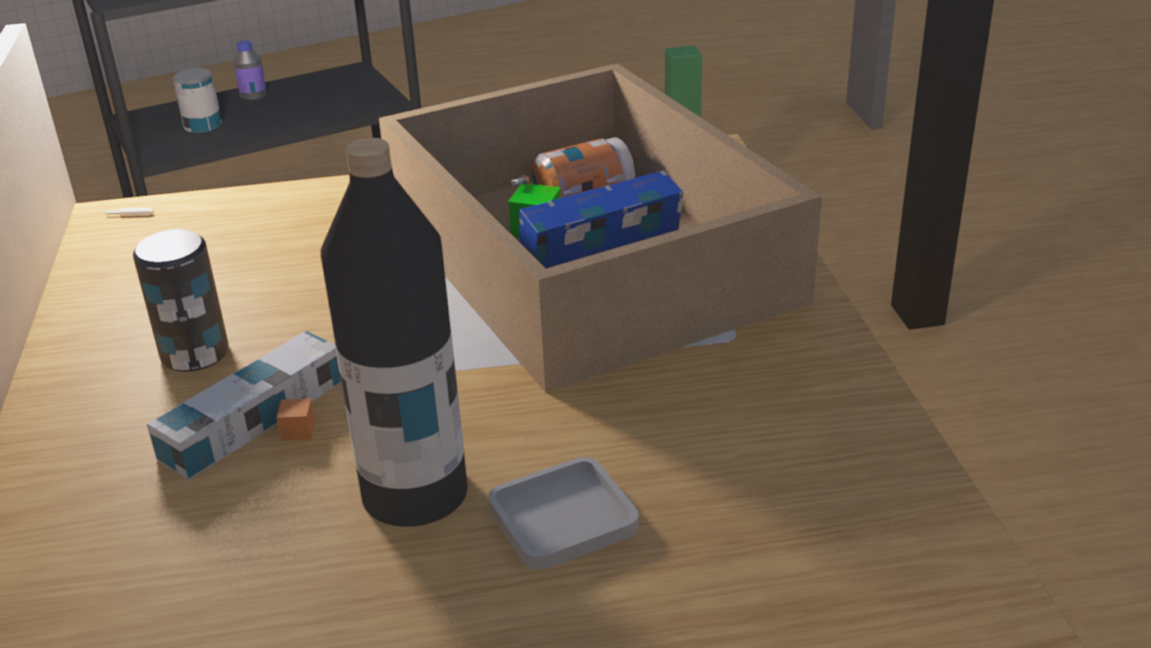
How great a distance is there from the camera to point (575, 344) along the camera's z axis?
1.132 meters

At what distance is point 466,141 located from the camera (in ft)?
4.682

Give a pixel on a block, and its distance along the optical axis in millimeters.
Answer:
(296,419), 1085 millimeters

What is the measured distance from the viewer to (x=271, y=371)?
1117 millimetres

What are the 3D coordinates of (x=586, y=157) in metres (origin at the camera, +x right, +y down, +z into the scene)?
(0.012, -0.186, 1.399)

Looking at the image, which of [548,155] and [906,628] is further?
[548,155]

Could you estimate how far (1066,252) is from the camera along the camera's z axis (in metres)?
3.168

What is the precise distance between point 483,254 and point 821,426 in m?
0.354

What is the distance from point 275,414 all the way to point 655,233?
42.5cm

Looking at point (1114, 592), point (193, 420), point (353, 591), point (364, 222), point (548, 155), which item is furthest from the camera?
point (1114, 592)

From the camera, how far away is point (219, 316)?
1.187m

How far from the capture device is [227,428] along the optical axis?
1071 mm

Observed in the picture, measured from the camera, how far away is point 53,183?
141.8 centimetres

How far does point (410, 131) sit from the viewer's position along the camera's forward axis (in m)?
1.388

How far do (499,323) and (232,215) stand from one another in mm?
430

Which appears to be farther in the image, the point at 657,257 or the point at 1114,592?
the point at 1114,592

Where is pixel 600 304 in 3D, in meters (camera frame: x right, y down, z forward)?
(0.023, -0.017, 1.124)

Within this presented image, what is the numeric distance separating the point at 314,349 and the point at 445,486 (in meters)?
0.229
